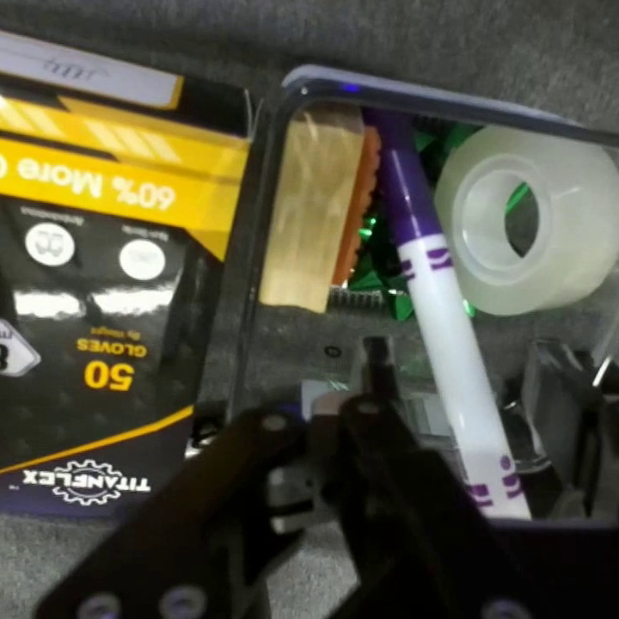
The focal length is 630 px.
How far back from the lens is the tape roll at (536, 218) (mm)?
approximately 178 millimetres

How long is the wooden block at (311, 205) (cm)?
approximately 5.4 centimetres

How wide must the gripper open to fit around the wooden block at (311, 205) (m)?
approximately 0.019 metres

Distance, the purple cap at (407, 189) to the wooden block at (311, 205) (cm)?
approximately 3.4 centimetres

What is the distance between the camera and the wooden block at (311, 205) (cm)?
approximately 16.3 centimetres

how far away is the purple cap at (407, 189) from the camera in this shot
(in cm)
approximately 18.3 centimetres

